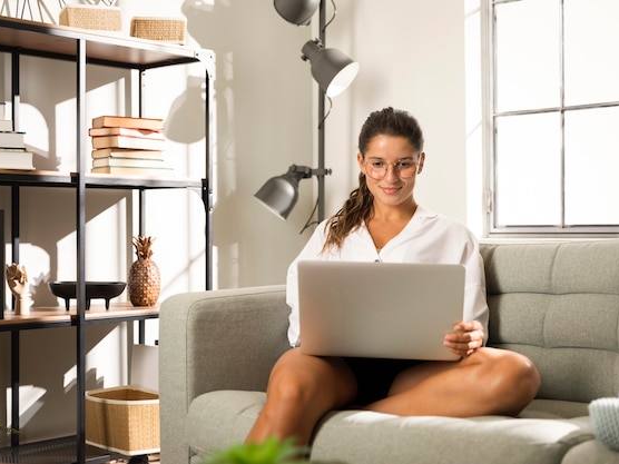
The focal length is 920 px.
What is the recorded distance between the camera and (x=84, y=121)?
302cm

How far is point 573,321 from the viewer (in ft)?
7.74

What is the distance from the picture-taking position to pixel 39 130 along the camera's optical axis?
131 inches

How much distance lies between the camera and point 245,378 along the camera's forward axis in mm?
2470

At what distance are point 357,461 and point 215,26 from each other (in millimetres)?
2462

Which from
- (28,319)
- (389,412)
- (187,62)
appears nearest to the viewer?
(389,412)

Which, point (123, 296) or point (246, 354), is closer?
point (246, 354)

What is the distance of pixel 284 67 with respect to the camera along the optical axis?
4.20 metres

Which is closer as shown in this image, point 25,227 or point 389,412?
point 389,412

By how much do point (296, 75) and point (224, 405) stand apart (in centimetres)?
232

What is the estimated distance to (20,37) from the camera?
3.02 metres

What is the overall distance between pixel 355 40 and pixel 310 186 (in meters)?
0.70

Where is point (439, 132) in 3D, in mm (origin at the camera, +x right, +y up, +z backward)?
(540, 412, -3848)

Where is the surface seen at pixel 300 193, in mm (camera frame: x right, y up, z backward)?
(-44, 181, -4277)

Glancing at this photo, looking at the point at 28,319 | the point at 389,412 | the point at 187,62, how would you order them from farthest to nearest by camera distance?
1. the point at 187,62
2. the point at 28,319
3. the point at 389,412

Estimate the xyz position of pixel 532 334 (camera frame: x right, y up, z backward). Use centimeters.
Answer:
(58, -27, -243)

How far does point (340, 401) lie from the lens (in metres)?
2.17

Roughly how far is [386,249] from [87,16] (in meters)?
1.40

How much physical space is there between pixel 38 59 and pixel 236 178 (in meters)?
1.05

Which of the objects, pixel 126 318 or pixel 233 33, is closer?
pixel 126 318

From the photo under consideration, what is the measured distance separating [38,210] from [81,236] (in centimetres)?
41

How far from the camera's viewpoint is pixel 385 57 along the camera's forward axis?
4021mm

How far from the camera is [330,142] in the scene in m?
4.26
